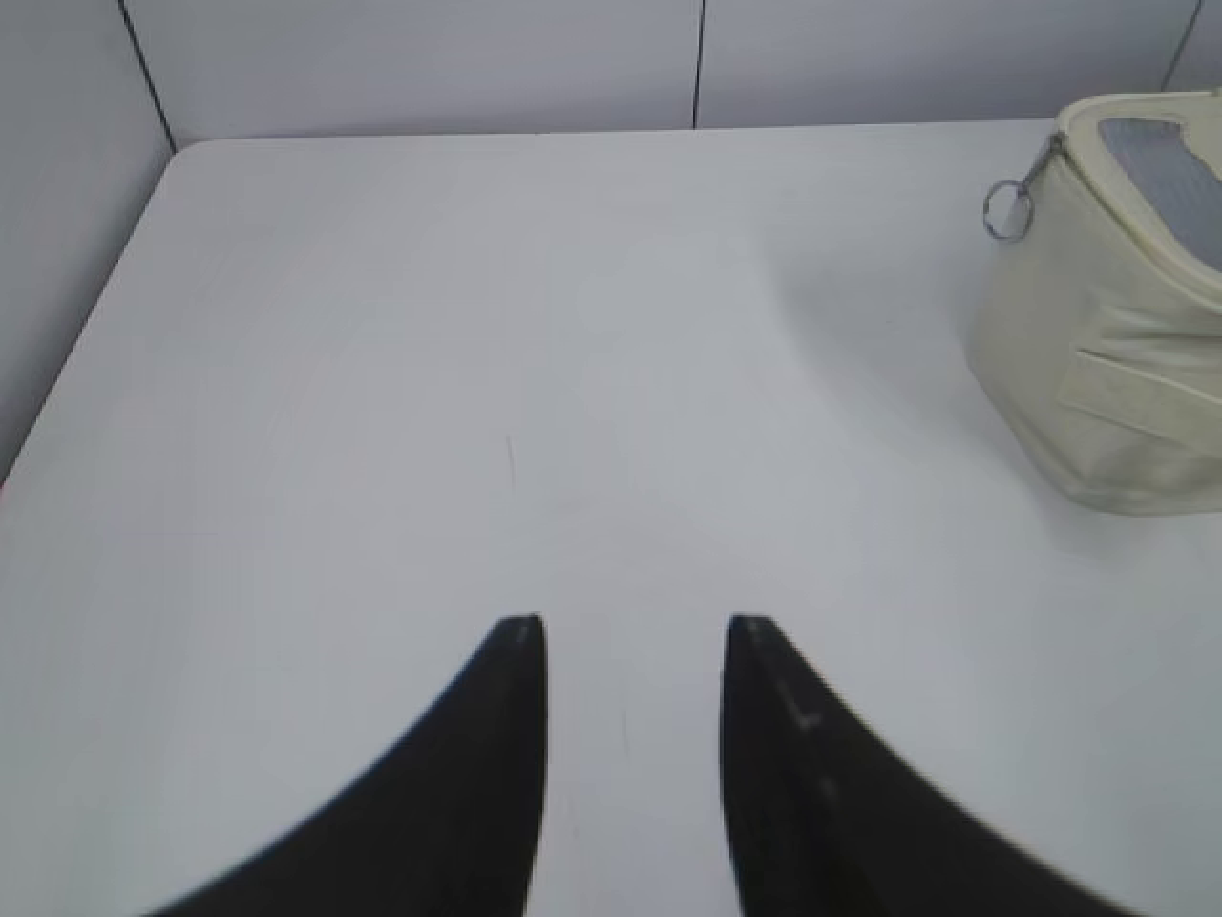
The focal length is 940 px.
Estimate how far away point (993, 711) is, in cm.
37.4
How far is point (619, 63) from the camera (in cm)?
65.7
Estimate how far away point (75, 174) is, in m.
0.545
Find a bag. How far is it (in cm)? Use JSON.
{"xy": [1117, 325], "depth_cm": 38.9}
